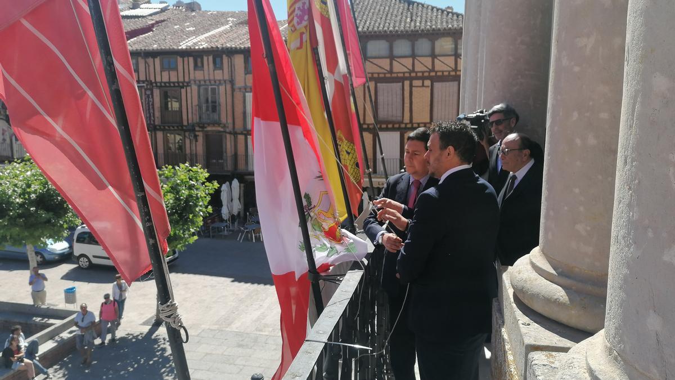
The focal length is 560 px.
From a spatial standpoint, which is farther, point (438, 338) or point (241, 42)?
point (241, 42)

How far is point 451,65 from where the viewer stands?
2555 cm

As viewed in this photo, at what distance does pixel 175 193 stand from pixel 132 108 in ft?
40.7

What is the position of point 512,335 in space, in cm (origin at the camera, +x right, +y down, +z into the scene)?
(81, 67, 258)

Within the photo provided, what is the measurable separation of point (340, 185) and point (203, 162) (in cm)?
2455

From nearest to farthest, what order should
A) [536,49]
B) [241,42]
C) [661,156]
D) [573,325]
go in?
1. [661,156]
2. [573,325]
3. [536,49]
4. [241,42]

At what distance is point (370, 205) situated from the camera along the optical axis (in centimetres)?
455

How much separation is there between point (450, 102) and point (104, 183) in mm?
23581

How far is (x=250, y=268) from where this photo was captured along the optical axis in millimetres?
20031

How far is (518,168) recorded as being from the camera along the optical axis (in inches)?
152

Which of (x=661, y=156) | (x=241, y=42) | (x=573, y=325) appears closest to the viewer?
(x=661, y=156)

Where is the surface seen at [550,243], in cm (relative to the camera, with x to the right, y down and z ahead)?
(95, 24, 248)

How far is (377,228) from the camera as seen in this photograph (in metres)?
3.80

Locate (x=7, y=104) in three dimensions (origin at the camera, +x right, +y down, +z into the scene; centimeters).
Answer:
(-193, -50, 325)

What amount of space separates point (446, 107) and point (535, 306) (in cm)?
2421

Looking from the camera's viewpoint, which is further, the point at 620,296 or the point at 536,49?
the point at 536,49

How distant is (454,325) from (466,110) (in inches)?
307

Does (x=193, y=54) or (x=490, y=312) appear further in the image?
(x=193, y=54)

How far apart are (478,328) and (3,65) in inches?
124

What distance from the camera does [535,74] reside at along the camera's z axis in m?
5.24

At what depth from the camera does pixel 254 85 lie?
15.9 feet

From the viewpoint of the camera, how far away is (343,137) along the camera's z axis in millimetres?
7227

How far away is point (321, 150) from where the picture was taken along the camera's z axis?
19.4ft
